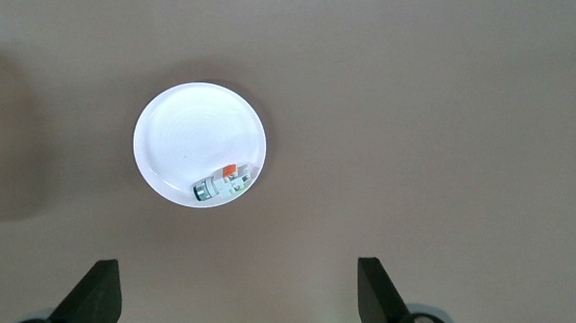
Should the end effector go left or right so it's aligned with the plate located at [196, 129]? Left.
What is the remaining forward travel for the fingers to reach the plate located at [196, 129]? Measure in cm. I'd say 41.2 centimeters.
